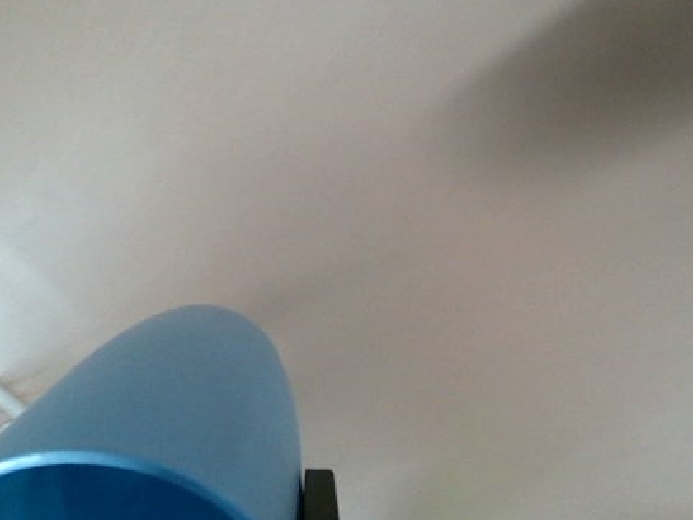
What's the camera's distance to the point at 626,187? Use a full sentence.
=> Relative to the camera, the point at 626,187 sits at a depth of 37.3 cm.
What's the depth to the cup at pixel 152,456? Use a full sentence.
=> Relative to the camera, the cup at pixel 152,456 sits at a depth of 10.9 cm.
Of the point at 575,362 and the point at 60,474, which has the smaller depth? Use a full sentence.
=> Between the point at 575,362 and the point at 60,474, the one that comes first in depth is the point at 60,474.
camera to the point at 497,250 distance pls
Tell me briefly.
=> The point at 497,250 sits 42.5 cm from the camera.
